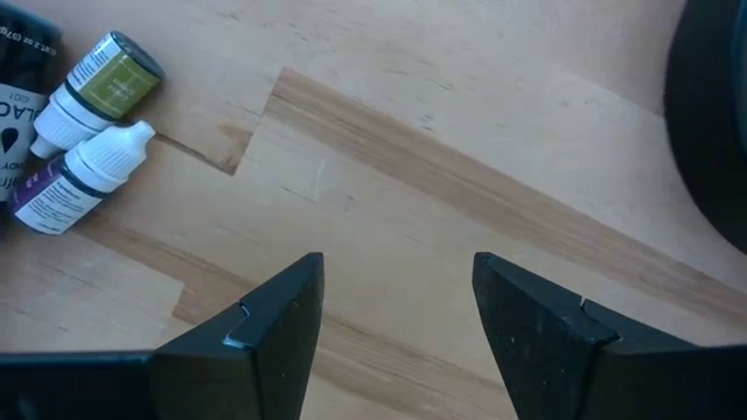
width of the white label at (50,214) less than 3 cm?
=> yes
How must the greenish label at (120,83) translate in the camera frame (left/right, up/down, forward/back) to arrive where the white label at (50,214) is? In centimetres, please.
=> left 2.3 / down 4.1 / forward 0.1
